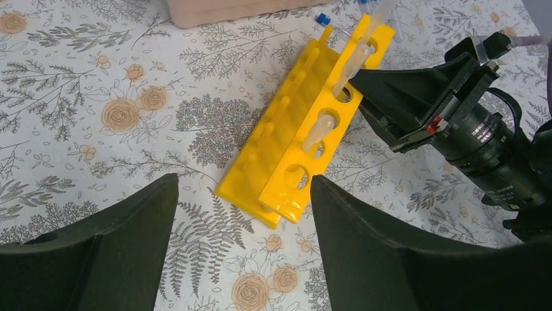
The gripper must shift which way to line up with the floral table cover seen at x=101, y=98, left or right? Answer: Left
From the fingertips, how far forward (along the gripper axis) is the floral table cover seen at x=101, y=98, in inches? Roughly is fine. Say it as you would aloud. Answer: Seven inches
